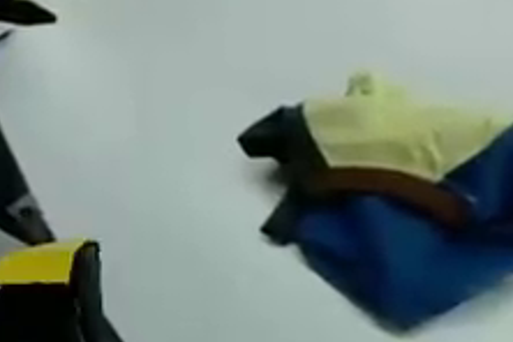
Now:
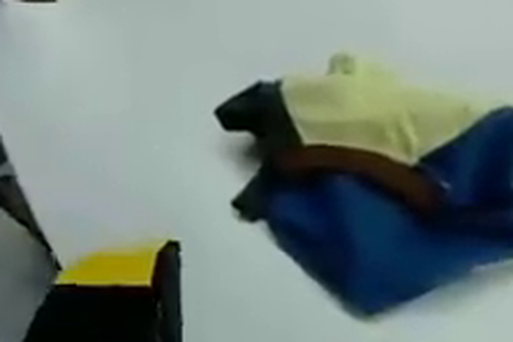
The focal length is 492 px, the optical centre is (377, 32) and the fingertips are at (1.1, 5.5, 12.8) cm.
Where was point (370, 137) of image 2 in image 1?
[395, 156]
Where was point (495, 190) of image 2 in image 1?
out of view
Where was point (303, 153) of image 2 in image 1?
[329, 176]
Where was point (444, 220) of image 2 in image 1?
[472, 233]
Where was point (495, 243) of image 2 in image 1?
out of view
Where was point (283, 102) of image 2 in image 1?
[306, 126]
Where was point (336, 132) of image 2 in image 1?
[359, 153]
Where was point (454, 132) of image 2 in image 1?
[476, 148]
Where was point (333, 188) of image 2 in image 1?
[362, 209]
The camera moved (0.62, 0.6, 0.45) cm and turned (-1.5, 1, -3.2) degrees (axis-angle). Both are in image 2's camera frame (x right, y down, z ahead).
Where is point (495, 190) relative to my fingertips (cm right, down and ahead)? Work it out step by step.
Same point in image 1: out of view, so can't triangulate
Depth ≈ 29.2 cm
Right of the camera ≈ 7.4 cm
Down from the camera ≈ 10.0 cm
Offset = (right, down, depth) - fingertips = (7.4, 10.0, 29.2) - (1.1, 5.5, 12.8) = (6.3, 4.5, 16.4) cm
Would the fingertips close on that exact spot? no
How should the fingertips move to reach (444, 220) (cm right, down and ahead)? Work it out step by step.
Same point in image 1: (472, 233)
Lens distortion: too large to triangulate
Depth ≈ 29.7 cm
Right of the camera ≈ 4.3 cm
Down from the camera ≈ 12.1 cm
Offset = (right, down, depth) - fingertips = (4.3, 12.1, 29.7) - (1.1, 5.5, 12.8) = (3.2, 6.6, 16.9) cm
Would the fingertips close on that exact spot? no
